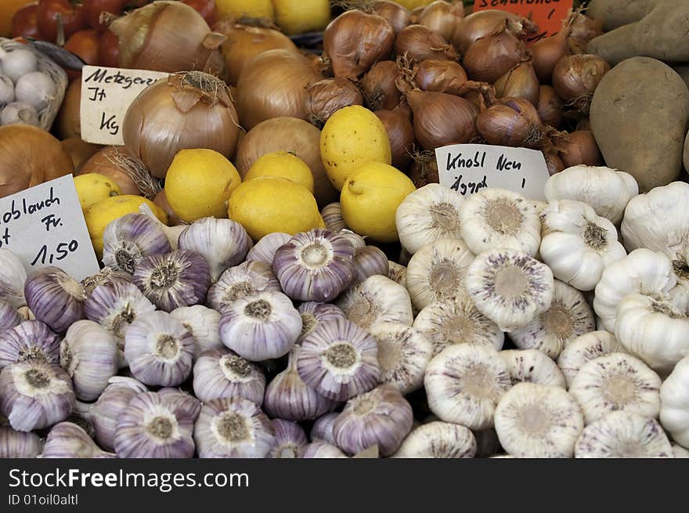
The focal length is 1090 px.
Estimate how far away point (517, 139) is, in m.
0.905
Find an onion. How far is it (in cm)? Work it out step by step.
Pixel: (180, 120)
Endpoints: (124, 139), (230, 101)
Size in the image = √((230 - 124)² + (139 - 101)²) = 113 px
Physical size ≈ 9.3 cm
Distance = focal length · physical size / size in the image = 1090 · 9.3 / 113 = 89.7 cm
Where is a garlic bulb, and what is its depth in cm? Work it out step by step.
Pixel: (594, 189)
Endpoints: (546, 182), (636, 195)
Size in the image = √((636 - 546)² + (195 - 182)²) = 91 px
Physical size ≈ 6.6 cm
Distance = focal length · physical size / size in the image = 1090 · 6.6 / 91 = 79.1 cm
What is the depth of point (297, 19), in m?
1.202
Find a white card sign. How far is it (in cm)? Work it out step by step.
Pixel: (492, 169)
Endpoints: (438, 163), (549, 175)
Size in the image = √((549 - 438)² + (175 - 163)²) = 112 px
Physical size ≈ 9.0 cm
Distance = focal length · physical size / size in the image = 1090 · 9.0 / 112 = 87.6 cm
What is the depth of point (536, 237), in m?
0.735
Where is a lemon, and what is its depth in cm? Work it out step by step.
Pixel: (274, 207)
Endpoints: (229, 202), (319, 212)
Size in the image = √((319 - 229)² + (212 - 202)²) = 91 px
Physical size ≈ 6.6 cm
Distance = focal length · physical size / size in the image = 1090 · 6.6 / 91 = 79.1 cm
